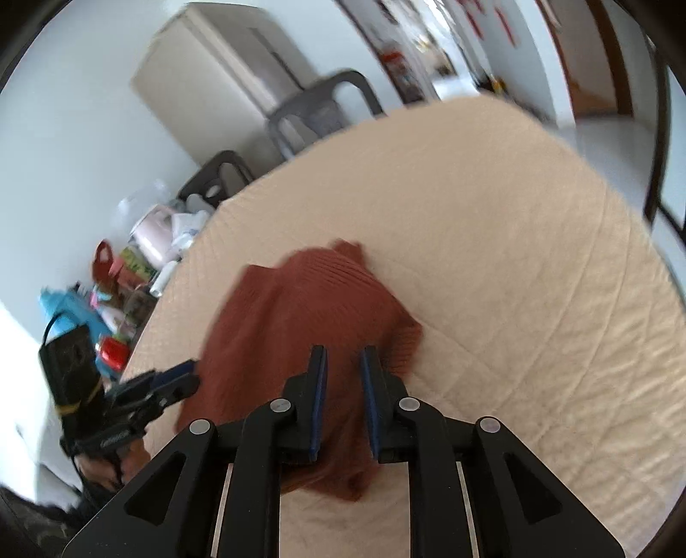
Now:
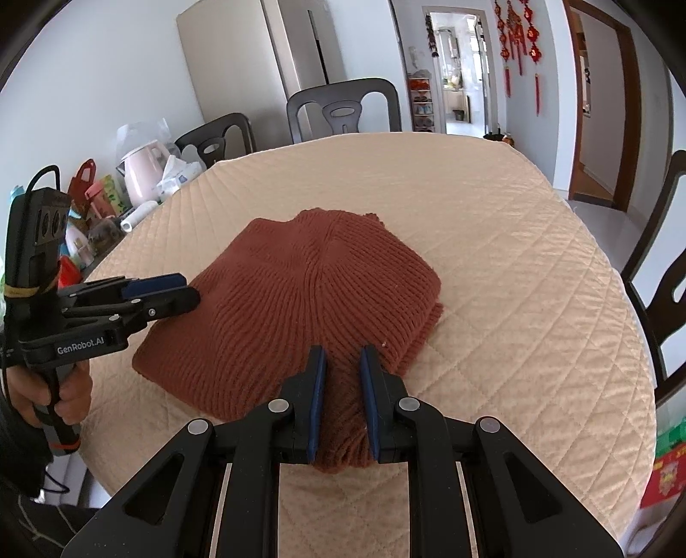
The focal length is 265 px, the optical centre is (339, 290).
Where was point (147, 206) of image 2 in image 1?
[169, 267]
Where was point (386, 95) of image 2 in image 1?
[356, 84]
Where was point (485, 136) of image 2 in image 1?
[475, 85]
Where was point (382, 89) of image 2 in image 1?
[349, 80]
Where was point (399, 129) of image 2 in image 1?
[380, 111]
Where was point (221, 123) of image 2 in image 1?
[212, 166]
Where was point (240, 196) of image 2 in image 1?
[243, 239]
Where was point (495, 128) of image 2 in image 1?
[481, 73]
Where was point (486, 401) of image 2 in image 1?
hidden
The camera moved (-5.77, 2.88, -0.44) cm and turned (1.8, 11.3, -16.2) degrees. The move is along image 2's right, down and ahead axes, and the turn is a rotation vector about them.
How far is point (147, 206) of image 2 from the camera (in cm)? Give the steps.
Same point in image 1: (169, 267)
Lens distortion: too large to triangulate
Depth by eye ≈ 57.1 cm
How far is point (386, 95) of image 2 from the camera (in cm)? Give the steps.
Same point in image 1: (356, 84)
Lens distortion: too large to triangulate
Depth by eye ≈ 68.3 cm
